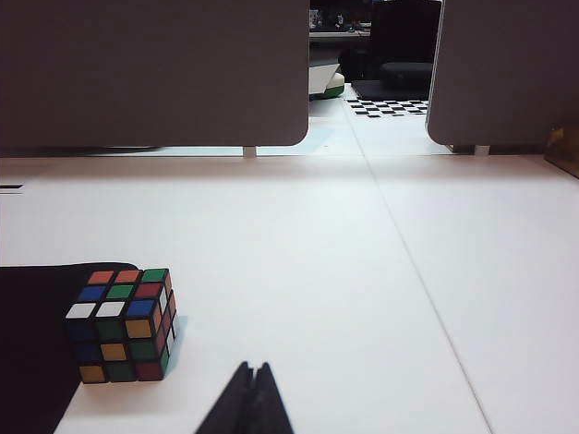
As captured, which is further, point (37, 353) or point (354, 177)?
point (354, 177)

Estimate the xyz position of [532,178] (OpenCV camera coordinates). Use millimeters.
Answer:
(368, -58, 633)

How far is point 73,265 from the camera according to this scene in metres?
0.43

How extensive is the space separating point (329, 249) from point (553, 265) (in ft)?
0.74

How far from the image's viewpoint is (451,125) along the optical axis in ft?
2.31

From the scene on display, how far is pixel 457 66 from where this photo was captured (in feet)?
2.16

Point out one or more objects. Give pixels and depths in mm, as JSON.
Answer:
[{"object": "cube", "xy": [123, 325], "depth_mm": 278}]

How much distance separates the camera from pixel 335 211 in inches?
21.21

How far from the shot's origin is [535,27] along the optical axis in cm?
62.7

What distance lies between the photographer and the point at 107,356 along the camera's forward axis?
0.949 ft

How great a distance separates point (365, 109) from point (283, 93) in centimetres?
42.7

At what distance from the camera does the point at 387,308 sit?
0.36 metres

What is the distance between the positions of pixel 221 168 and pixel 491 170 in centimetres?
43.2

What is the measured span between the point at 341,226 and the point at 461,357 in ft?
0.72

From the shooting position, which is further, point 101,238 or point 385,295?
point 101,238

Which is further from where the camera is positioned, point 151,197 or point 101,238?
point 151,197

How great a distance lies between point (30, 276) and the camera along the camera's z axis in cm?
41.4

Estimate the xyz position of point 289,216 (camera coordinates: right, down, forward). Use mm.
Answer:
(0, -1, 527)
